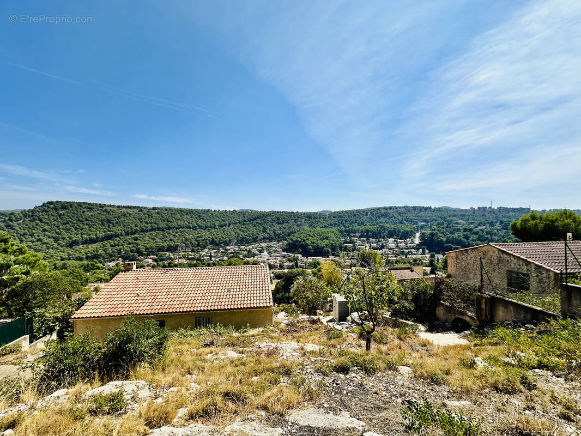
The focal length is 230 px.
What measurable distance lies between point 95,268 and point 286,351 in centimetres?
7713

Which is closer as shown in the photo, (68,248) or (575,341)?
(575,341)

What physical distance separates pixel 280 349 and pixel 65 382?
5.99 metres

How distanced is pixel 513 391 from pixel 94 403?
8.24m

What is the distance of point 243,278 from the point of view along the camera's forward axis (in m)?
17.3

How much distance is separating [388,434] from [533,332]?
8.24m

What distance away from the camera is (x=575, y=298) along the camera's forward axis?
8062 millimetres

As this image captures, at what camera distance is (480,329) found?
11.3m

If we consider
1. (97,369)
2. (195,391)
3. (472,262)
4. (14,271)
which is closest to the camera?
(195,391)

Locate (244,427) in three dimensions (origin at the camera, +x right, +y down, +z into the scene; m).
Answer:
(-0.80, 3.61, 4.06)

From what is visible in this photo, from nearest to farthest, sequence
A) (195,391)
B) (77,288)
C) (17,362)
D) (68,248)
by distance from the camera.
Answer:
(195,391), (17,362), (77,288), (68,248)

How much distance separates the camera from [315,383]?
5.73 metres

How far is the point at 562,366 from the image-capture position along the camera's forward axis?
534 centimetres

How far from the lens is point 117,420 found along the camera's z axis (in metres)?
4.05

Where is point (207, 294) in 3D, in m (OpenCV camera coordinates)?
(-5.38, 4.92, 15.21)

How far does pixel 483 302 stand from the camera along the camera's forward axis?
40.1ft

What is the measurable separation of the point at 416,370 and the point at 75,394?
8.10 metres

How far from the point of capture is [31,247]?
68750mm

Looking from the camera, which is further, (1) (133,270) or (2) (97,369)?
(1) (133,270)

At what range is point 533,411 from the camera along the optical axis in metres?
4.08

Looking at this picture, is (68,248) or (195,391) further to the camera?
(68,248)

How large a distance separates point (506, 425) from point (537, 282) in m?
12.6

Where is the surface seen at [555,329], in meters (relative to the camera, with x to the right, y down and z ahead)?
(8.21, 3.46, 7.29)
